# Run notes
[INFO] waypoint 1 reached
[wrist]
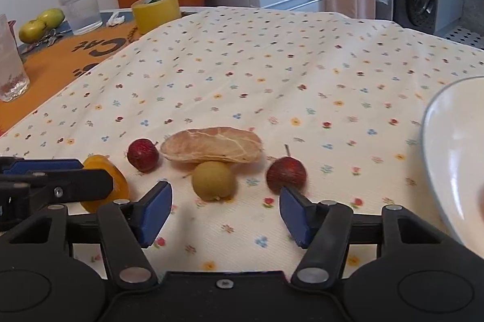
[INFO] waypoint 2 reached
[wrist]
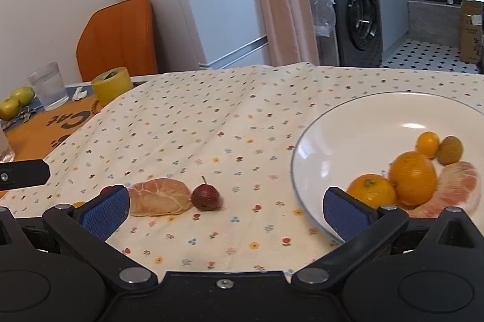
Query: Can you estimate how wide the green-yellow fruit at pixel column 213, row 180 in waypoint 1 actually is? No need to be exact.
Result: 3 centimeters wide.
